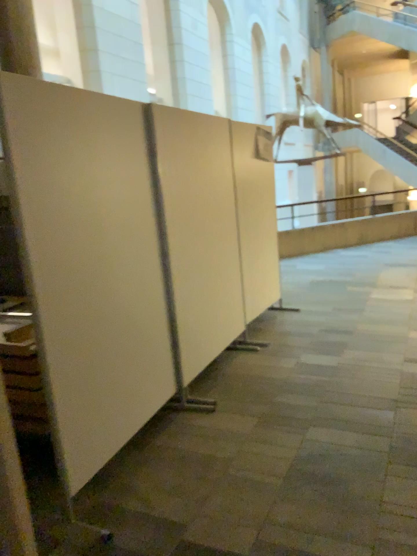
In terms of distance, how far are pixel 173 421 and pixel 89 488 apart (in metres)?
0.72

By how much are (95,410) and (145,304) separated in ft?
2.28

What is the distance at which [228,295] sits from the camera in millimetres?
3883

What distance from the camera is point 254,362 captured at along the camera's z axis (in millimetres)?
3752

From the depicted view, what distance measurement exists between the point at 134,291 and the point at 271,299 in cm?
254

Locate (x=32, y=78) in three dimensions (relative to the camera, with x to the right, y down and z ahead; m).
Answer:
(-0.73, -0.82, 1.94)

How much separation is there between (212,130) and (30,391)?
7.47 ft

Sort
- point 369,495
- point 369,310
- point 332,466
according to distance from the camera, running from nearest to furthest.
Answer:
point 369,495 < point 332,466 < point 369,310

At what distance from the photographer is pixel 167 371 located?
2996 mm

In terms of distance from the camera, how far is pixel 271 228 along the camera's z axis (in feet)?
16.0

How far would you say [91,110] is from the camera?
7.39 ft

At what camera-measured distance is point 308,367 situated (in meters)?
3.57

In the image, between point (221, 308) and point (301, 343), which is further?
point (301, 343)

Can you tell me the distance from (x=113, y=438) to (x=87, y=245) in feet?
3.31

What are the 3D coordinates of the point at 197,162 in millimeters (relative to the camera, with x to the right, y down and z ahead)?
(-83, -808, 3334)

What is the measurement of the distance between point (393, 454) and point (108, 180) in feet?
6.65

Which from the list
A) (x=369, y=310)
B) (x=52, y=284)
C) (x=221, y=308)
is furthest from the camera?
(x=369, y=310)

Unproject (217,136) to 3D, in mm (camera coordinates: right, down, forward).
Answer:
(62, -1096, 3676)

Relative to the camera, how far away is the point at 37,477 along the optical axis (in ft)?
8.07

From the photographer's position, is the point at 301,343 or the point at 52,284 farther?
the point at 301,343

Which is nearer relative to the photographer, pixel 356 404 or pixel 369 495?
pixel 369 495

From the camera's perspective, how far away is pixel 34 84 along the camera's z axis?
1921 mm

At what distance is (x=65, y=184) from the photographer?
2.07 meters
